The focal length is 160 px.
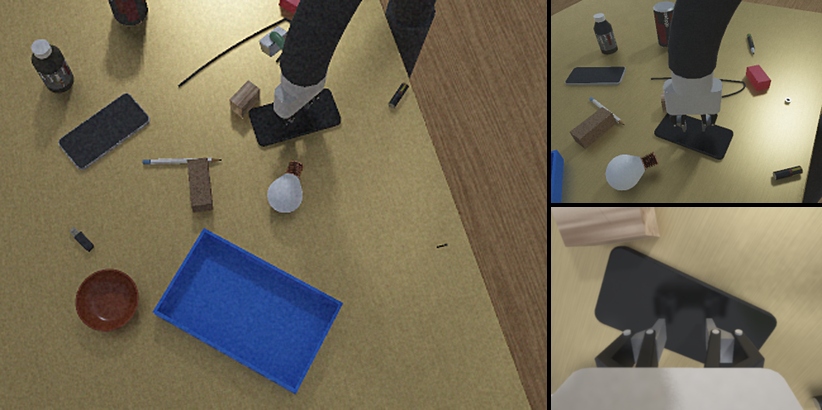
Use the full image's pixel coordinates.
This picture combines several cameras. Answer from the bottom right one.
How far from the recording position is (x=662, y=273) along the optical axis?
0.432ft

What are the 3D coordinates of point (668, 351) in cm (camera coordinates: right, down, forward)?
(-1.8, 4.4, 17.1)

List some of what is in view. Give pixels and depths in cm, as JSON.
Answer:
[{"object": "phone", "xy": [675, 300], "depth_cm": 14.0}, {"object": "block", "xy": [604, 214], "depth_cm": 9.3}]

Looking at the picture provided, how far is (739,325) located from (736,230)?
0.261ft

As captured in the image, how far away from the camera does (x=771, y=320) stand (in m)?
0.140

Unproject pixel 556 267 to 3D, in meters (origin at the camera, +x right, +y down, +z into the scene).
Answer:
(-0.113, -0.036, 0.146)

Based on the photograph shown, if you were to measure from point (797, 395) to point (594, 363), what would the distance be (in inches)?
9.00

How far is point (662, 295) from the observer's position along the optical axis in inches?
5.48

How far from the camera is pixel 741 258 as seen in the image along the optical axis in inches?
5.10

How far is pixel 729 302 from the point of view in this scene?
0.136 metres

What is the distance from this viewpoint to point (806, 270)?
12.9 centimetres

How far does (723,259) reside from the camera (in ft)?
0.430

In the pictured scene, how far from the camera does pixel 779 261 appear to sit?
0.419ft
